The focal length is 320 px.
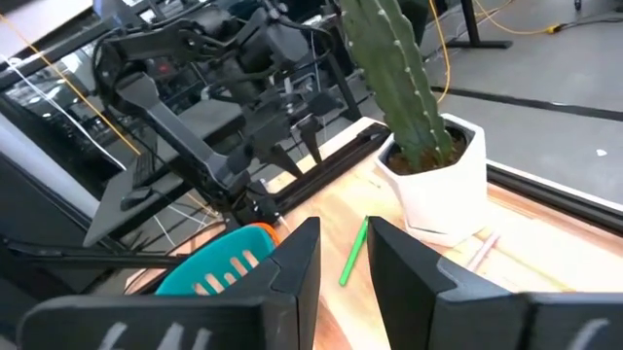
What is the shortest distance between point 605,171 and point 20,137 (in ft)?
13.790

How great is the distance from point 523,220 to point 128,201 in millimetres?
1072

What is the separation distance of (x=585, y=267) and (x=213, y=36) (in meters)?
0.534

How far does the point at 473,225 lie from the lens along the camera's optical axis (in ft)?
1.423

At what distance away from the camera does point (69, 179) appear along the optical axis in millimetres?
3008

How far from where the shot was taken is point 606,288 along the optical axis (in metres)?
0.323

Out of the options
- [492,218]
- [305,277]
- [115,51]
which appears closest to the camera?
[305,277]

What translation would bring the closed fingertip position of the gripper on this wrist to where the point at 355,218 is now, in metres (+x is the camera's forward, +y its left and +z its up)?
(0.478, -0.060, -0.062)

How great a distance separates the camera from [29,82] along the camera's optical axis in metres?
2.783

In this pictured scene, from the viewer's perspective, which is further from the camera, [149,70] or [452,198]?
[149,70]

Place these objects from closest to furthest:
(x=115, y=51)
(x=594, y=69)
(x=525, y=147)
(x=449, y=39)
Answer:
(x=115, y=51)
(x=525, y=147)
(x=594, y=69)
(x=449, y=39)

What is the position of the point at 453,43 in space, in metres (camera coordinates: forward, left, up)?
(3.228, -1.394, 1.353)

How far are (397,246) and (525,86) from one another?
2.563 metres

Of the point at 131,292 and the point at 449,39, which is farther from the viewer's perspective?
the point at 449,39

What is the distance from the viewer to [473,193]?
0.403 m

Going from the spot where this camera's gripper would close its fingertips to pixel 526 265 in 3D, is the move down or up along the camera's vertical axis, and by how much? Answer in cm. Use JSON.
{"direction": "down", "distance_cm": 9.2}

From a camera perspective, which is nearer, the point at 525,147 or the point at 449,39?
the point at 525,147

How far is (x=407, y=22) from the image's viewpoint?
1.063 feet

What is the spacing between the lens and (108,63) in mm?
510

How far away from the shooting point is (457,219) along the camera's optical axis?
16.40 inches

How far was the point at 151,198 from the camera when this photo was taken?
1.007 metres

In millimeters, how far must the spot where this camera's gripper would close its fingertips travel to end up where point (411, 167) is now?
335

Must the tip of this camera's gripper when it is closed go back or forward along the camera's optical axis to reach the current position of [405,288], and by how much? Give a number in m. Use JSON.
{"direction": "back", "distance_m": 0.036}

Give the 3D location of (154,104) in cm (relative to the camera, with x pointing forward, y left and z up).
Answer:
(57.4, 29.9, 12.8)

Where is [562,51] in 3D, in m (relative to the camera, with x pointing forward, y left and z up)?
(2.268, -1.775, 0.898)

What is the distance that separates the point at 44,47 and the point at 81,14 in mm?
436

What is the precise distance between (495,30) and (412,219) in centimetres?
336.3
